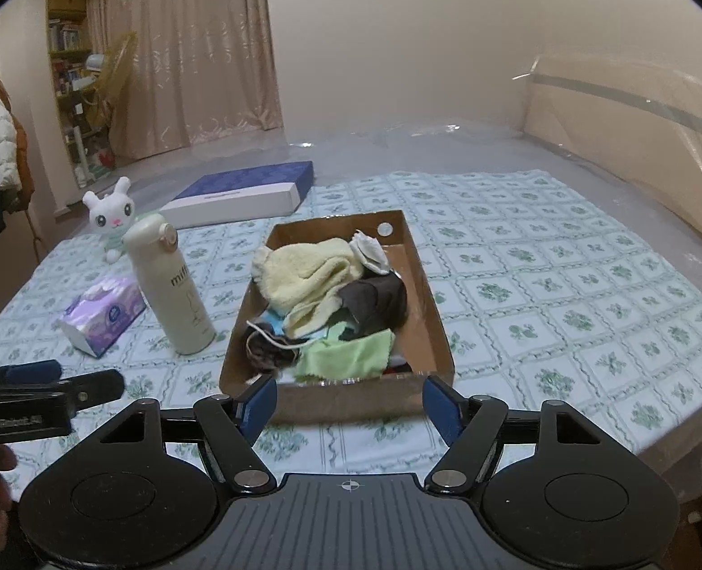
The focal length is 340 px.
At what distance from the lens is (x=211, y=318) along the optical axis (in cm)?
46.9

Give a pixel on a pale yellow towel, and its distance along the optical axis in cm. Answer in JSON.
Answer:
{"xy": [306, 272], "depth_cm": 44.0}

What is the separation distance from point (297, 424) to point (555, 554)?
1.012 feet

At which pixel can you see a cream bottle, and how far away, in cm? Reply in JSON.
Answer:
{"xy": [173, 286], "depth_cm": 36.3}

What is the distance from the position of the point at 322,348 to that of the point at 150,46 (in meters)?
2.508

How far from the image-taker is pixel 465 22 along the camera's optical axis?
117.1 cm

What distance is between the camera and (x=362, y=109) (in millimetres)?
1406

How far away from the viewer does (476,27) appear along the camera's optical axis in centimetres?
118.4

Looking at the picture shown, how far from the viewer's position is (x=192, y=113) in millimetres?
1903

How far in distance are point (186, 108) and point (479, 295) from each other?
7.486 feet

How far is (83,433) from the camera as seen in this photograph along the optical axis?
0.298 m

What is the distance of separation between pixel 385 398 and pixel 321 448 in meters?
0.078

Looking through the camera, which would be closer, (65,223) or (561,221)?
(561,221)

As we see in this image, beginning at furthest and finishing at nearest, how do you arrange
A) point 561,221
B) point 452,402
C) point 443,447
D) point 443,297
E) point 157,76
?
point 157,76 > point 561,221 > point 443,297 > point 443,447 > point 452,402

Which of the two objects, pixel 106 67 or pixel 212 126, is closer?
pixel 106 67

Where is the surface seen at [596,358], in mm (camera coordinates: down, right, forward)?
(90, 312, 336)

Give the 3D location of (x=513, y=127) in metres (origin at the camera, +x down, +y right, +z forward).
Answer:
(-0.840, 0.855, 1.492)

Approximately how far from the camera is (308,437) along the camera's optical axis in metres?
0.301

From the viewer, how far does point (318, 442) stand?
0.965ft

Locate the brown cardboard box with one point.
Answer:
(433, 322)
